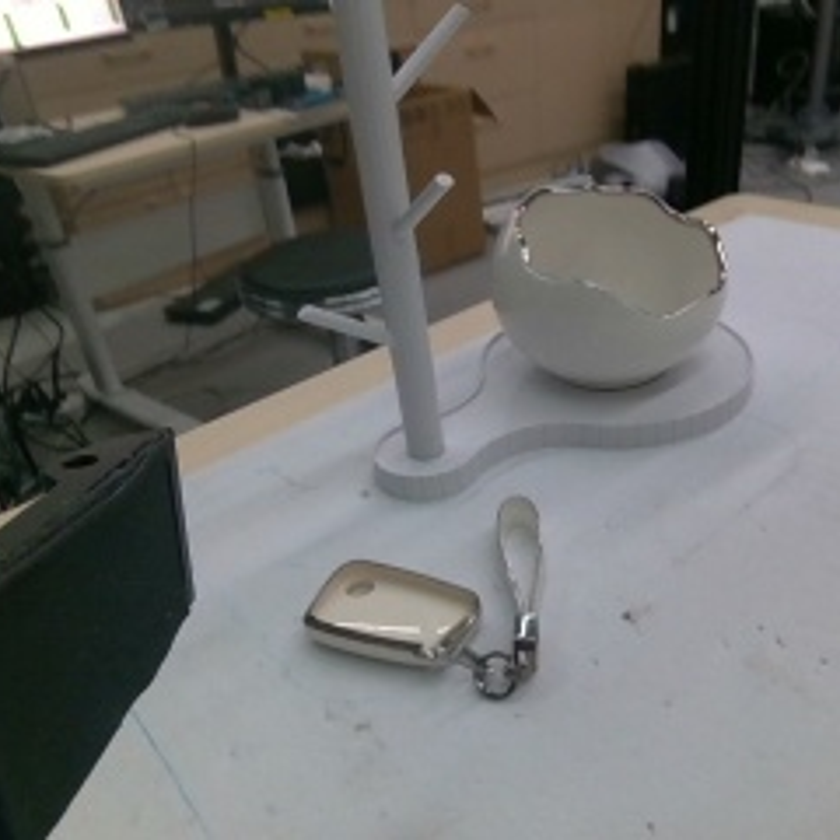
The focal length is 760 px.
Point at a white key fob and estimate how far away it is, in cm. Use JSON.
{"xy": [386, 614], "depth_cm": 30.6}
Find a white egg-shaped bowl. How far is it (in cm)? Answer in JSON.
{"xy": [610, 264], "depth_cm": 48.3}
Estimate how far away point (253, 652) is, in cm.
31.4
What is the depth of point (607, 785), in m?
0.251
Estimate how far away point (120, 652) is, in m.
0.076
